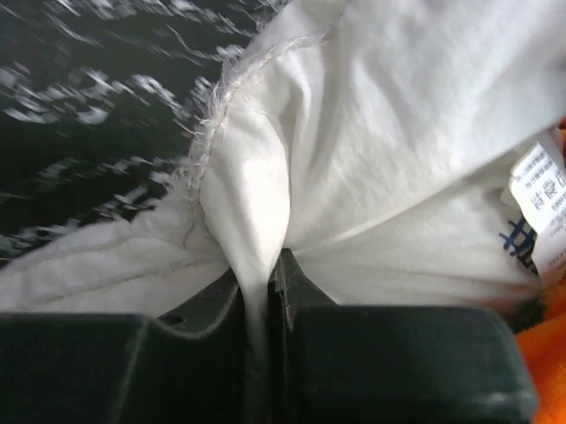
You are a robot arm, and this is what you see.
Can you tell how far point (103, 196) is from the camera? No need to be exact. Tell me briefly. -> Estimated at 34 centimeters.
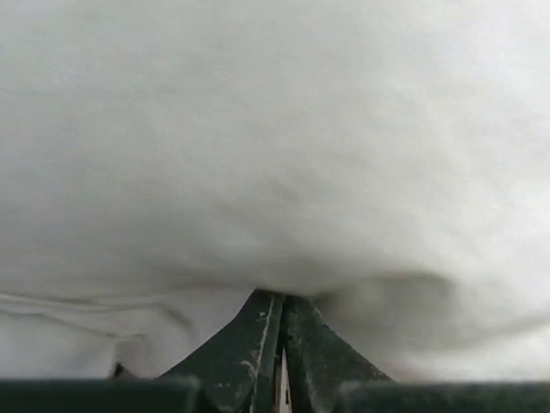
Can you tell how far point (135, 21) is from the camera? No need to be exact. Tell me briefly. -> Estimated at 11 centimeters.
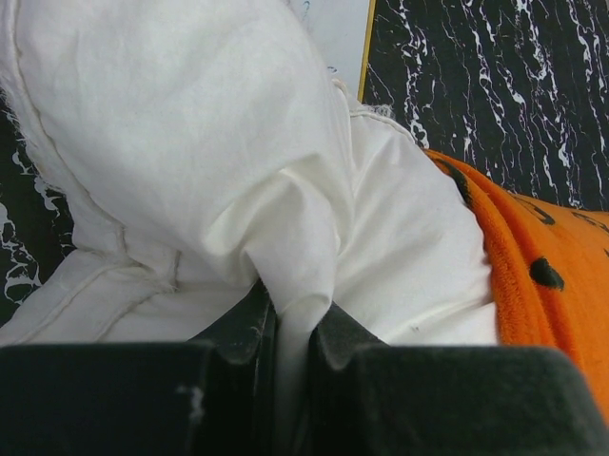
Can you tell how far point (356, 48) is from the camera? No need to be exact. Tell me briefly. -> Estimated at 35 centimeters.
